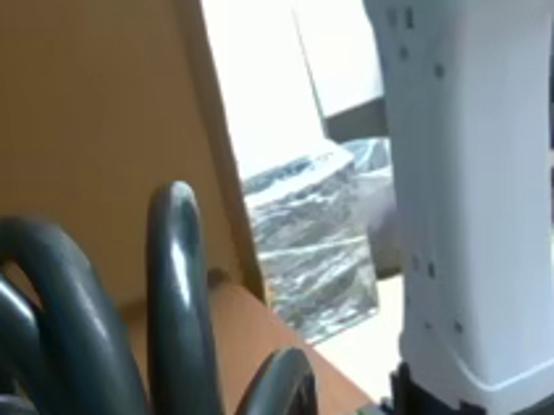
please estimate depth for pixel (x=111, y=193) Looks like 87.4 centimetres.
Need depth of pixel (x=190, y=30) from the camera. It's roughly 86.2 centimetres from the lens.
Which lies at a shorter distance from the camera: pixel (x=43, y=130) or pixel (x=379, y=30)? The closer one is pixel (x=379, y=30).
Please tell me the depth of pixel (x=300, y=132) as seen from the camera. About 257.1 centimetres.
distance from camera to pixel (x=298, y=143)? Somewhere near 245.9 centimetres.
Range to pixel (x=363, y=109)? 265.9 centimetres from the camera.
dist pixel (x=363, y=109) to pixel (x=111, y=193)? Roughly 185.9 centimetres.
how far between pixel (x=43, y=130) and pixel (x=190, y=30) Roughly 17.7 centimetres in a straight line.
